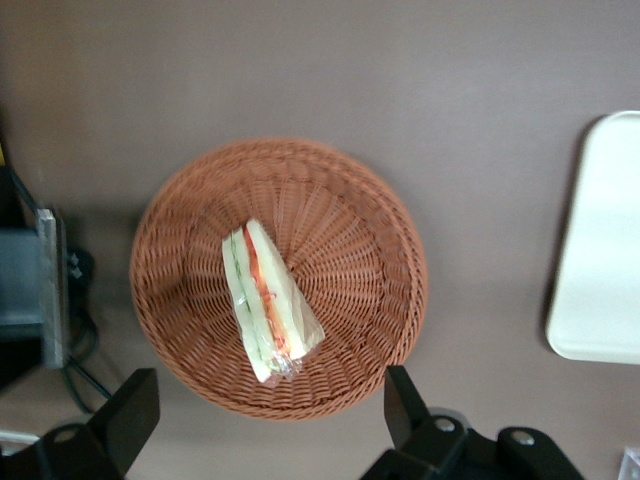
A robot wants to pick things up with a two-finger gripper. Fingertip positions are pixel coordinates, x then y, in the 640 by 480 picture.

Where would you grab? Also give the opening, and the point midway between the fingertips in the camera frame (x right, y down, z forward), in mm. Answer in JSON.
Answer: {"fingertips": [[227, 346], [315, 309]], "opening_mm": 88, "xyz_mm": [-47, 73, 343]}

